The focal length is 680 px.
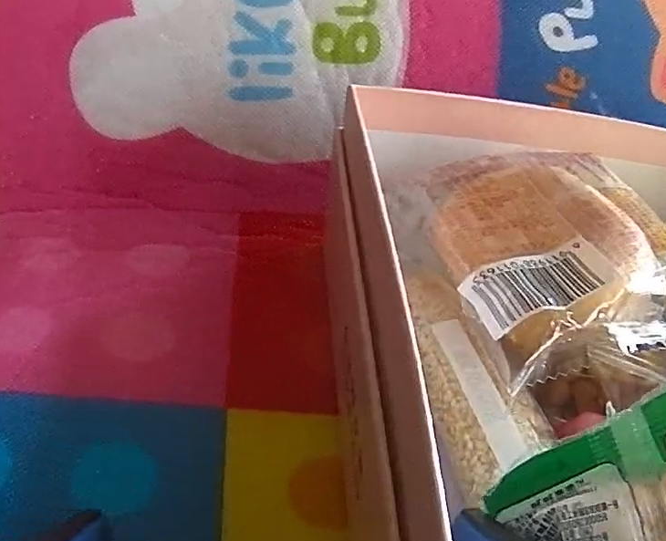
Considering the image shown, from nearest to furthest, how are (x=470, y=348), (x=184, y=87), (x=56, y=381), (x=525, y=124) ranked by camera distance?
(x=470, y=348) < (x=56, y=381) < (x=525, y=124) < (x=184, y=87)

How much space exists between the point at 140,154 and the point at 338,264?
100 mm

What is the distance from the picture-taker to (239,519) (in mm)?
164

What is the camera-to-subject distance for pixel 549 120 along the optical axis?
0.224 metres

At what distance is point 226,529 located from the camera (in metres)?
0.161

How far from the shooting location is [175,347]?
20.5cm

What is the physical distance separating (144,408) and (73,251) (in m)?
0.078

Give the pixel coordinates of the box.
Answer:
[390,391]

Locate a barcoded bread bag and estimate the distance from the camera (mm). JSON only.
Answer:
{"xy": [541, 264], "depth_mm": 176}

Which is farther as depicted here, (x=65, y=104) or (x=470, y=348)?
(x=65, y=104)

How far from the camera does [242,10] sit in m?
0.247

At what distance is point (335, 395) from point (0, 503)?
0.328ft

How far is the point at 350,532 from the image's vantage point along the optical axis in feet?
0.528

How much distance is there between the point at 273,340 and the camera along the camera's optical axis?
0.213 meters

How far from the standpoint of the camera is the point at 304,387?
0.661ft

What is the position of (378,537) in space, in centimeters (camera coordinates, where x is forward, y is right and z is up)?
(12.5, 0.9, -5.1)

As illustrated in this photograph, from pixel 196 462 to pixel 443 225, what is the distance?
96 millimetres

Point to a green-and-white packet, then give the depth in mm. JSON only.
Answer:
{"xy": [641, 473], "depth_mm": 130}

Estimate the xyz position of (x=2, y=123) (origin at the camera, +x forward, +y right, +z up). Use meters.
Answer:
(0.243, -0.127, 0.061)

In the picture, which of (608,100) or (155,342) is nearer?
(155,342)
